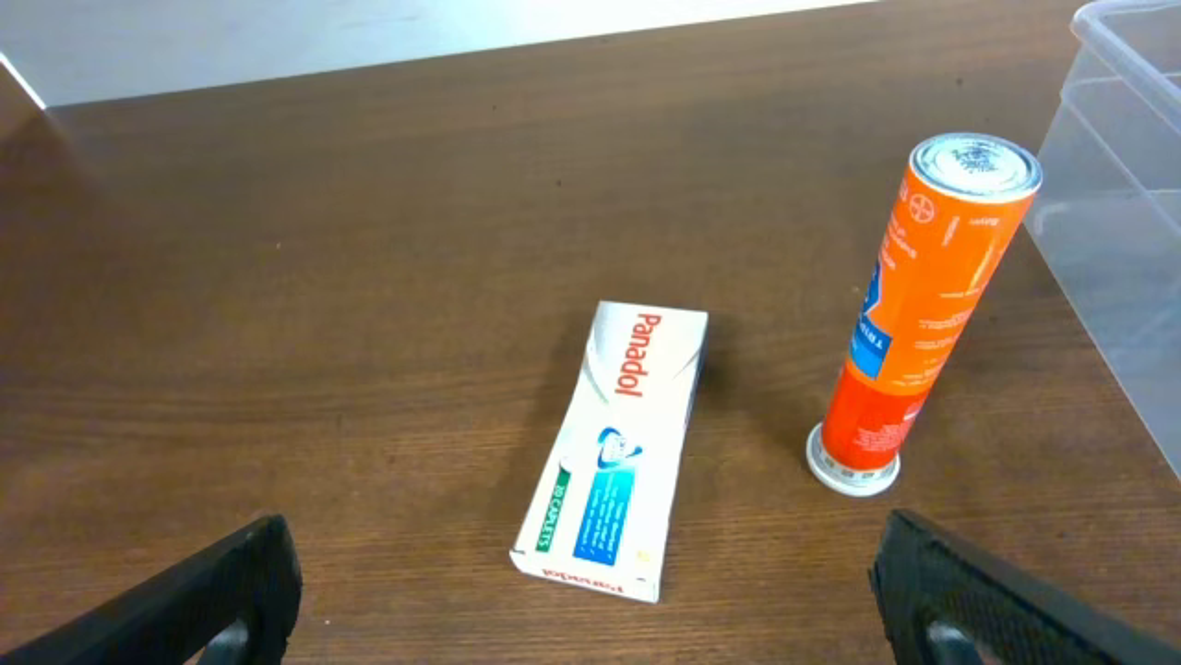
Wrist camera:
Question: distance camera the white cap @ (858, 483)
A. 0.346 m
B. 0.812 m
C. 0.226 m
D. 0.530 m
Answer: C

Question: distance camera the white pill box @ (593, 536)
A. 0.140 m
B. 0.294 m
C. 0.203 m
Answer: C

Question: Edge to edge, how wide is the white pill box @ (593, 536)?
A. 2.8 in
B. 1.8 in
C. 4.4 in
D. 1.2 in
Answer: B

